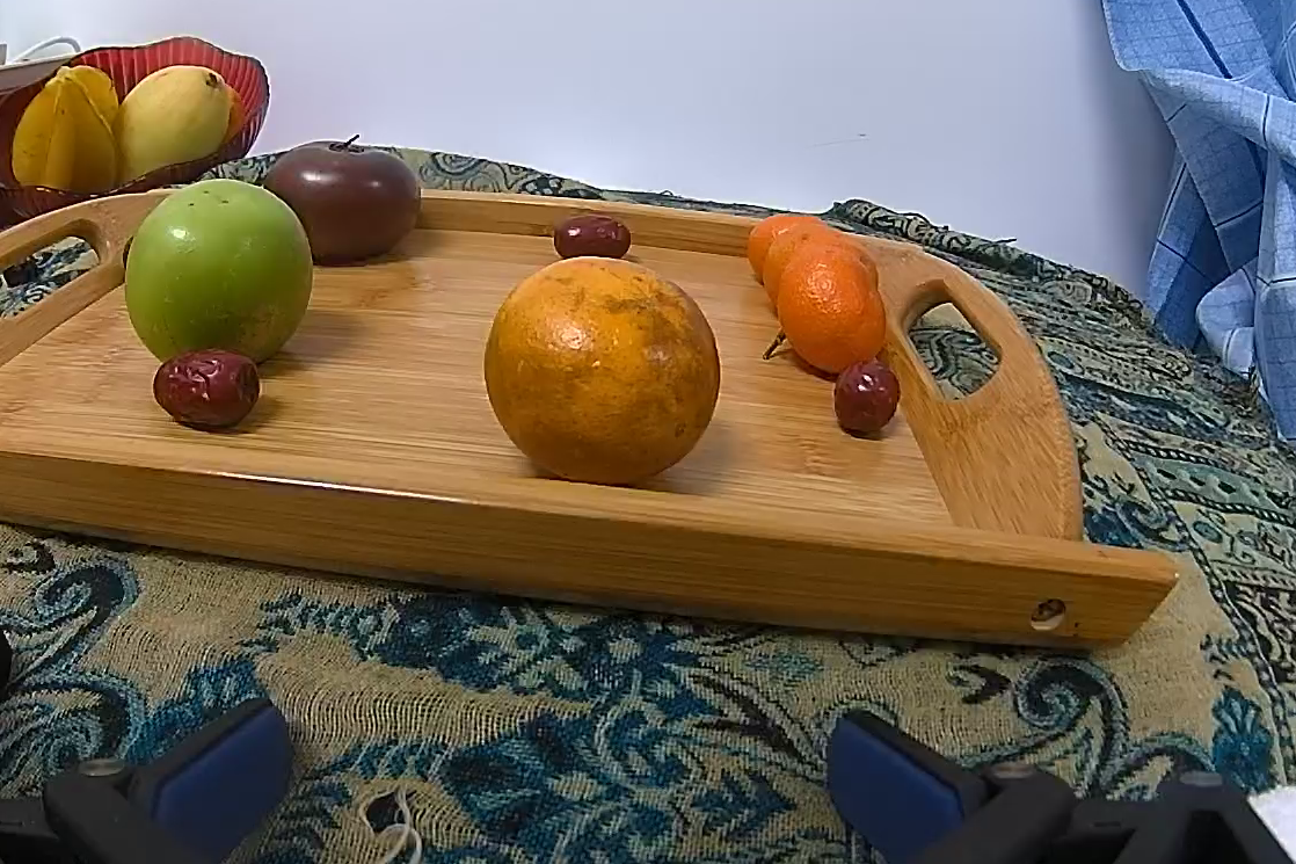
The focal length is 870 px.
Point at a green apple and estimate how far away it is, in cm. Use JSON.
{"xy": [221, 271], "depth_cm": 22.1}
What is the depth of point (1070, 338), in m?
0.37
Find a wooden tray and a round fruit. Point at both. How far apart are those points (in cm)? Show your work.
Wooden tray: pixel (962, 553), depth ≈ 16.0 cm
Round fruit: pixel (602, 365), depth ≈ 17.6 cm
Offset across the image ≈ 8.1 cm
Depth offset = 17.6 − 16.0 = 1.6 cm
Straight-line distance = √(offset across the image² + depth offset²) = √(8.1² + 1.6²) = 8.3 cm
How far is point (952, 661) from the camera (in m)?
0.17
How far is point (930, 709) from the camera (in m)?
0.16
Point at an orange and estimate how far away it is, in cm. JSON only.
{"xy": [834, 318], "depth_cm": 25.4}
